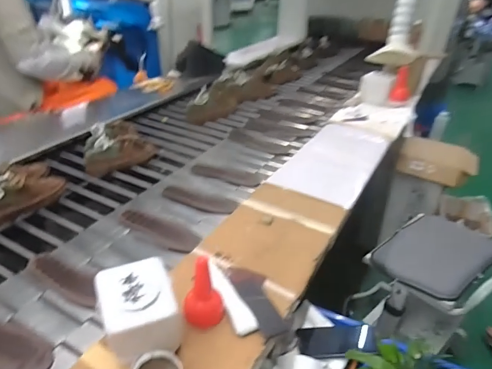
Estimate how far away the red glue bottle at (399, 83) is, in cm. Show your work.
Edges: (405, 65), (398, 104)
Real size ≈ 15.9 cm
Apparent size = sqrt((405 - 398)^2 + (104 - 65)^2) = 40 px
Focal length ≈ 370 px
Depth = focal length * real size / apparent size = 370 * 15.9 / 40 = 147.1 cm
